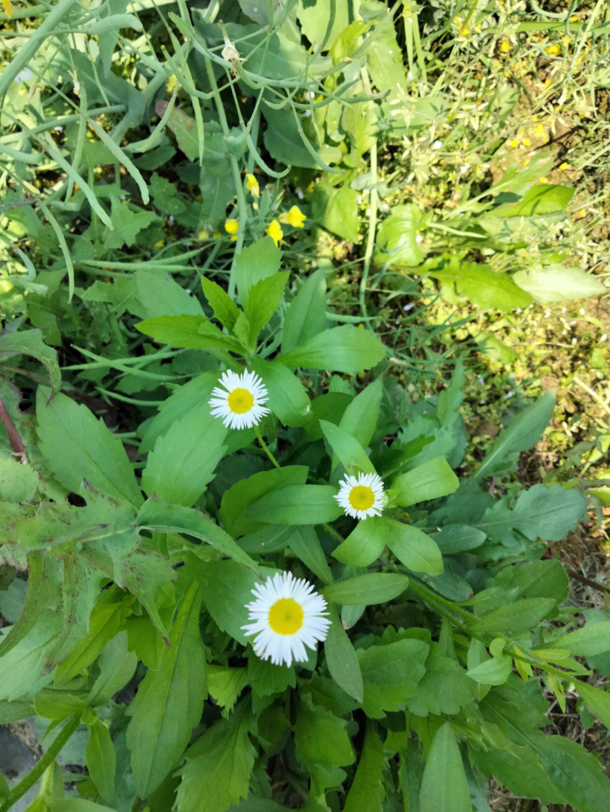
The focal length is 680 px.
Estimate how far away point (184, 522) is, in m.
0.138
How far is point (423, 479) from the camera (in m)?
0.169
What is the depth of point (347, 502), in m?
0.170
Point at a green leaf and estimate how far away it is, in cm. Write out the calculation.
Position in the image: (169, 700)
Opposite edges: (141, 795), (198, 588)
Span in the image = √((198 − 141)² + (795 − 588)²) = 215 px
Actual span ≈ 5.2 cm
Depth = focal length × actual span / span in the image = 680 × 5.2 / 215 = 16.4 cm
